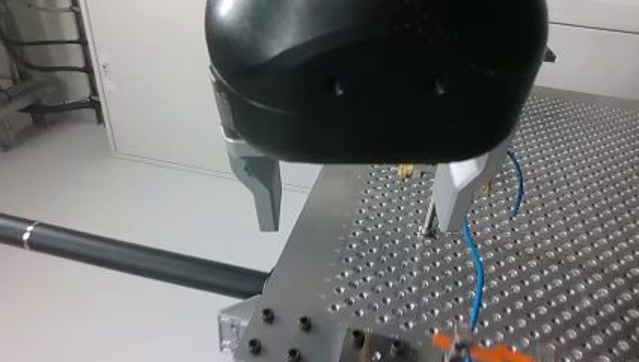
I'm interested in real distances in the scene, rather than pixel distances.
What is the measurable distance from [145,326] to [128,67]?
2.926 feet

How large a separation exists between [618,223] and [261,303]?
41.1 cm

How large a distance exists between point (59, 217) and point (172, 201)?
0.359 meters

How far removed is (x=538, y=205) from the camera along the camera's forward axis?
53.4cm

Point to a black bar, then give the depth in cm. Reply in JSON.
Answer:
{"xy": [128, 257], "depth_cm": 45.2}

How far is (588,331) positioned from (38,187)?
1.779 m

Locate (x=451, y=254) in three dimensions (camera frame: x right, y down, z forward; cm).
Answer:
(12.5, 6.2, 44.9)

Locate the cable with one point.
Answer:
[480,273]

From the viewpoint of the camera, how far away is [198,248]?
1462mm

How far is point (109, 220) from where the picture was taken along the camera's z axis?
5.042ft

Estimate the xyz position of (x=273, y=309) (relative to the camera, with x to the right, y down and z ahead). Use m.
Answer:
(-0.040, 0.097, 0.373)

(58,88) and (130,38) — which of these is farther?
(58,88)

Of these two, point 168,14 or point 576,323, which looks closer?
point 576,323

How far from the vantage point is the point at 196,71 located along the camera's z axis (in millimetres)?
1545

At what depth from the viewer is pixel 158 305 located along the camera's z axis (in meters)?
1.302

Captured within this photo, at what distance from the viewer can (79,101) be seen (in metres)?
2.009

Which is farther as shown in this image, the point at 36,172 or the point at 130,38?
the point at 36,172

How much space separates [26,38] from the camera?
6.144 ft

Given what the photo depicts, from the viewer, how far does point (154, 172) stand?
5.844 ft
